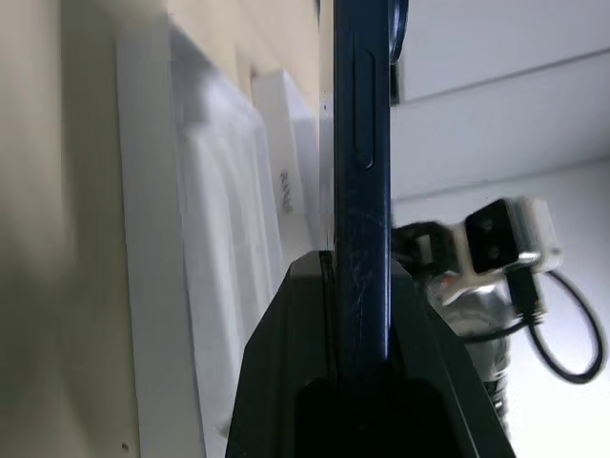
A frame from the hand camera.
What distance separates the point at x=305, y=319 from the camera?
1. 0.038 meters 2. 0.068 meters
2.
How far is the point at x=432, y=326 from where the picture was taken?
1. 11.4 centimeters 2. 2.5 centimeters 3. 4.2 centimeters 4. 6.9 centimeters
4.
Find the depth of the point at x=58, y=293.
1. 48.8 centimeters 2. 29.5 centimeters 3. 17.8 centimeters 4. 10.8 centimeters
4.
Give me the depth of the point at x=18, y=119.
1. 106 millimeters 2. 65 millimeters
1.
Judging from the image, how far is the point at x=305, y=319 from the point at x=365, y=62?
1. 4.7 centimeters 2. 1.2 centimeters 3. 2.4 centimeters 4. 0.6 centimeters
1.
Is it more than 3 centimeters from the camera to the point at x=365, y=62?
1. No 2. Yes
2.
